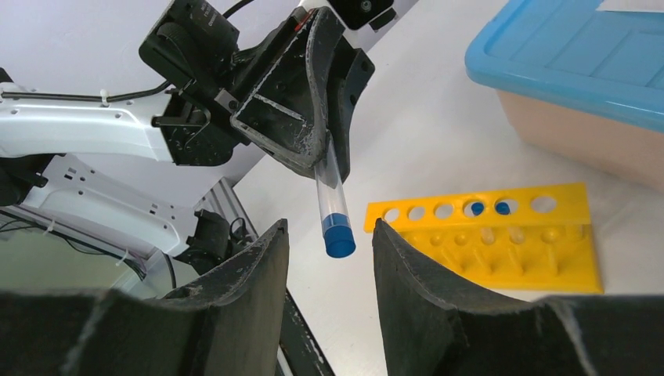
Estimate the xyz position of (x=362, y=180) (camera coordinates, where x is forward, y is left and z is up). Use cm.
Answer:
(58.8, -4.8, 1.3)

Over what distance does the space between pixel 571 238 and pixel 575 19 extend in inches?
8.86

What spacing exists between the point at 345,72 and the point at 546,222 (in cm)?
23.1

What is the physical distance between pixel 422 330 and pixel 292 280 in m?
0.510

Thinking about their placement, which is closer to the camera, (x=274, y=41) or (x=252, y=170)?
(x=274, y=41)

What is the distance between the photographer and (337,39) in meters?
0.227

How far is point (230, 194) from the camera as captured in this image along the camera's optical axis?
79.0 cm

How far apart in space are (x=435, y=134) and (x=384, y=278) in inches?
18.90

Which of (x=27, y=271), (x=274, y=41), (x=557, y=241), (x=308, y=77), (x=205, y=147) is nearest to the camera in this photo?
(x=308, y=77)

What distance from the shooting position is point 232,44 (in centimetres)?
27.7

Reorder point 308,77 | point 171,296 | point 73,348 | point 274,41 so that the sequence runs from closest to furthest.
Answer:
point 73,348 → point 171,296 → point 308,77 → point 274,41

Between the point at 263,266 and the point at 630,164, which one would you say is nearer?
the point at 263,266

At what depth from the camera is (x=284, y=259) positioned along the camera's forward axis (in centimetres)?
12.9

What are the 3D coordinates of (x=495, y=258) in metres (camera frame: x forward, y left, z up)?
(0.389, -0.185, -0.081)

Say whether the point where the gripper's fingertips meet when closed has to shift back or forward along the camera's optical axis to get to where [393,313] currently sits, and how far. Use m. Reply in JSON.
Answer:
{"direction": "back", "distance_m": 0.052}

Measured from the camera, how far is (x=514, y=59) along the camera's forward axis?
0.350 meters

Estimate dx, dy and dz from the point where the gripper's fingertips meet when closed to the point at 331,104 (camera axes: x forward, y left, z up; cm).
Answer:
(6.5, 0.1, 7.0)

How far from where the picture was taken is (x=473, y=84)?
567 millimetres

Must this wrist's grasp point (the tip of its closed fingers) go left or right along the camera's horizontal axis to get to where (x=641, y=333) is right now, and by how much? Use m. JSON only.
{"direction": "right", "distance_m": 0.031}

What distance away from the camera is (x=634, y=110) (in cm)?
25.9

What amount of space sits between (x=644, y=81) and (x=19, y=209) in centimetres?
93.3

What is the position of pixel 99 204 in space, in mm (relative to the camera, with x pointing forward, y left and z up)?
(426, 300, -20)

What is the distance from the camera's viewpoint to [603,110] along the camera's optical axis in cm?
27.7

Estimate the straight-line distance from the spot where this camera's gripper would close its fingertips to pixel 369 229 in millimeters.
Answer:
267

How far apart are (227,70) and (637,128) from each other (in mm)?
354

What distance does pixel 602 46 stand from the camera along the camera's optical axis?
30.4 cm

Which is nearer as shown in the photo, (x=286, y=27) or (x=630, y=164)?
(x=286, y=27)
